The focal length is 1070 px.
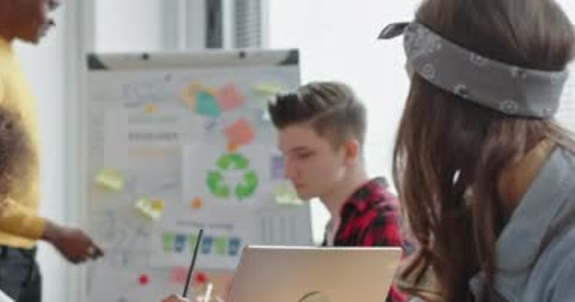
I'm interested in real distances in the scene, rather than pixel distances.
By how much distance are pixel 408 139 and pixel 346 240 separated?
1.17 metres

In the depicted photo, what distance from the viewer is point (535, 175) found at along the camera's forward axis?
113 cm

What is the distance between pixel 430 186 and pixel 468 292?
12 cm

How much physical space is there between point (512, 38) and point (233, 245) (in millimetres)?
2262

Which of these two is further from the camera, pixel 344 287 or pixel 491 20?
pixel 344 287

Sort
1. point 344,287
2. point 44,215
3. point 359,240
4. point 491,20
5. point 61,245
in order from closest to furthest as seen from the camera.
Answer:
point 491,20, point 344,287, point 359,240, point 61,245, point 44,215

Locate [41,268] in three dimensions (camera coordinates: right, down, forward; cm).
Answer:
(-87, 41, 375)

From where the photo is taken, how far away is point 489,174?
3.73 feet

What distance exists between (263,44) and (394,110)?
0.82m

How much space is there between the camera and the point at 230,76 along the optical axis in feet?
11.2

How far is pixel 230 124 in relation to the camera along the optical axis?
11.1 feet

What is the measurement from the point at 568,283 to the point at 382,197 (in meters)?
1.33

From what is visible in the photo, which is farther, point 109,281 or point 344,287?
point 109,281

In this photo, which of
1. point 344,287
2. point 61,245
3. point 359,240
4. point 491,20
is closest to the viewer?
point 491,20

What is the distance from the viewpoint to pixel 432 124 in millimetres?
1174

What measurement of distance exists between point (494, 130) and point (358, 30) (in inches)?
95.7

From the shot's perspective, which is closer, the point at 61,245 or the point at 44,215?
the point at 61,245

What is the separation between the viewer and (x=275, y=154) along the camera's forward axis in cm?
334

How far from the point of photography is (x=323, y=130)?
8.50ft

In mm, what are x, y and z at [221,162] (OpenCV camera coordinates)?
(-210, 36, 3373)

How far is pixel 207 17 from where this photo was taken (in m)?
4.11

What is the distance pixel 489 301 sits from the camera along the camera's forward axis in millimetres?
1144

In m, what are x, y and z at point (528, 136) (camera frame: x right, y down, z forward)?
(0.26, -0.02, 1.16)
